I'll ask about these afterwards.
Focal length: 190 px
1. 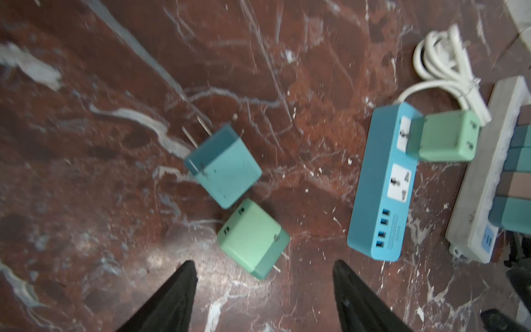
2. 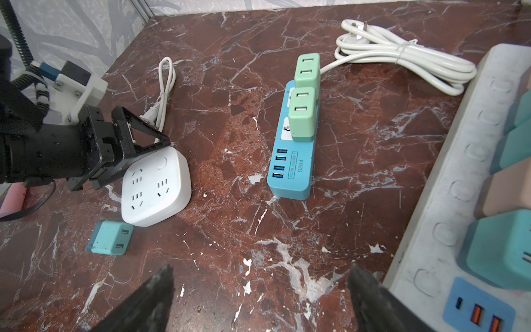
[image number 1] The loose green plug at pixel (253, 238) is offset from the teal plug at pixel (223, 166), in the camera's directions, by 2.0cm to the right, 5.1cm down and 1.1cm forward.
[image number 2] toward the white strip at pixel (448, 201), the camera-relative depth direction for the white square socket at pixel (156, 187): closer
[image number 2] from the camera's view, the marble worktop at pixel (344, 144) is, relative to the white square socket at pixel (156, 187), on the right.
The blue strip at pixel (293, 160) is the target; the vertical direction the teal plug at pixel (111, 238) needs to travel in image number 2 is up.
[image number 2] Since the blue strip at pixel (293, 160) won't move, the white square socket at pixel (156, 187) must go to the right in the image to meet it.
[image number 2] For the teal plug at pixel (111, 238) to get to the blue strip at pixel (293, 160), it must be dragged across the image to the right.
